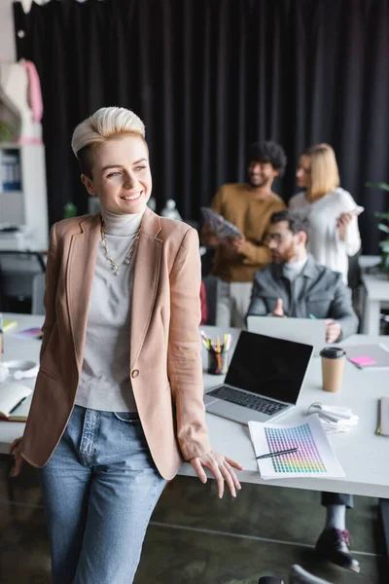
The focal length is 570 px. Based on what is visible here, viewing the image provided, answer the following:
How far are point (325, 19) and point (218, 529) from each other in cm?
369

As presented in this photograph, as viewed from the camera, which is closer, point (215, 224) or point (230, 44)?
point (215, 224)

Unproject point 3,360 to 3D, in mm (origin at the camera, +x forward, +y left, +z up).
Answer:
(2057, 695, -249)

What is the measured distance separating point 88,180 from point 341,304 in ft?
5.12

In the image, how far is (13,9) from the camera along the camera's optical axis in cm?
490

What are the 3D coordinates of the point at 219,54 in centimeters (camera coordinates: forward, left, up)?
(442, -19, 186)

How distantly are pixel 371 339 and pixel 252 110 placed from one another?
2.76 meters

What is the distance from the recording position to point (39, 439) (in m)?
1.24

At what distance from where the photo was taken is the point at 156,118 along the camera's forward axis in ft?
15.6

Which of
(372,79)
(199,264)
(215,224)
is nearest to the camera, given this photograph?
(199,264)

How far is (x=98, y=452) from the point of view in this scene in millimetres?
1193

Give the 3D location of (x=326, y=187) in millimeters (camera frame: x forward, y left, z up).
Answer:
(3334, -777, 616)

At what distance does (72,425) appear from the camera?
1215mm

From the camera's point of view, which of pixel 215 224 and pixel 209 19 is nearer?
pixel 215 224

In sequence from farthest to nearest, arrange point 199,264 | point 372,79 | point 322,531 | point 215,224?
point 372,79
point 215,224
point 322,531
point 199,264

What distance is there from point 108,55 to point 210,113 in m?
1.03

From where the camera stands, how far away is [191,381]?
123 centimetres

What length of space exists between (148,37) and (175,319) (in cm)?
406

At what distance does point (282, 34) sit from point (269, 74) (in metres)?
0.30

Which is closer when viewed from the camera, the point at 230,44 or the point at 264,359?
the point at 264,359

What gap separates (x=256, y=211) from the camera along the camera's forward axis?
3.30 meters

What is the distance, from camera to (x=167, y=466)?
122 centimetres

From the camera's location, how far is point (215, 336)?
7.64ft
